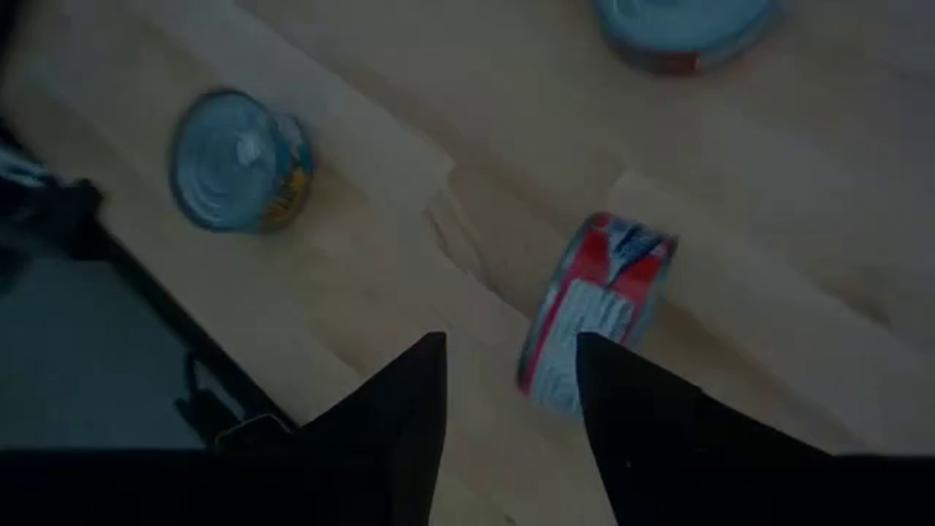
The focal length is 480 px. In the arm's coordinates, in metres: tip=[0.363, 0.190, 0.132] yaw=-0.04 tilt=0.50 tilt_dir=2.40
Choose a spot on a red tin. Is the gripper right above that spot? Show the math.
Red tin: pixel (592, 313)
Going straight down, the gripper lands at: (566, 312)
Offset right in the picture: about 0.009 m
Offset up in the picture: about 0.000 m
Picture right, in the arm's axes = (cos(yaw), sin(yaw)) = (cos(-0.04), sin(-0.04)) = (0.999, -0.040)
Picture up, in the arm's axes = (-sin(yaw), cos(yaw)) = (0.040, 0.999)
Move = offset right * picture right + offset up * picture up = 0.009 * (0.999, -0.040) + 0.000 * (0.040, 0.999) = (0.009, 0.000) m
Goal = tip + move = (0.363, 0.190) + (0.009, 0.000) = (0.372, 0.190) m
Length of the move = sqrt(0.009^2 + 0.000^2) = 0.009 m
Lined up (within 0.02 m)? 0.009 < 0.02, so yes
